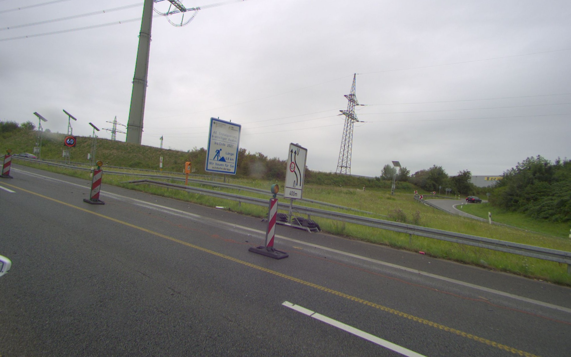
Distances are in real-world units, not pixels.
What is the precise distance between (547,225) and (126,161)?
66759 millimetres

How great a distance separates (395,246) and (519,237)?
9.11 meters

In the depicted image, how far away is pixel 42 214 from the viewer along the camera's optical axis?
288 inches

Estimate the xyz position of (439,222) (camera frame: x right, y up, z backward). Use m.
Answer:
(8.18, -1.85, -15.74)

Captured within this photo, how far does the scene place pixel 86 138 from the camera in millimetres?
66849

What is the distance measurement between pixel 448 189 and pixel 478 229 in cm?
6619

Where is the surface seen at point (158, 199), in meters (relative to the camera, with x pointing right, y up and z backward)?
(-6.53, -0.63, -14.99)

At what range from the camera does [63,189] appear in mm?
13866

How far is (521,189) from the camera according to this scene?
1496 inches

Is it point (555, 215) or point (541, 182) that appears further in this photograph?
point (541, 182)

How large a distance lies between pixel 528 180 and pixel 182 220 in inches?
1770

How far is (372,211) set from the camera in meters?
17.5

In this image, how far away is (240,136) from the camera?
2534cm

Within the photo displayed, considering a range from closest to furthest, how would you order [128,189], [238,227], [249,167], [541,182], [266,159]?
[238,227]
[128,189]
[541,182]
[249,167]
[266,159]

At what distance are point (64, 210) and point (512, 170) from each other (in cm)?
5855

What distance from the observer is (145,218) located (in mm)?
8863

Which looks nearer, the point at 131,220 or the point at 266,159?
the point at 131,220

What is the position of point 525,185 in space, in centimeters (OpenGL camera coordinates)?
(3121, 16, -3840)

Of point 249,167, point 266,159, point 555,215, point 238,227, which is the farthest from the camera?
point 266,159

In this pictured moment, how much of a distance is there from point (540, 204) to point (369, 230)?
32.9 m

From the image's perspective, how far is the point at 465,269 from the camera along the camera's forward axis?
7.52 meters

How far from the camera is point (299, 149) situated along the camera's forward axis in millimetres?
11346

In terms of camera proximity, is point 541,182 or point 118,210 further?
point 541,182
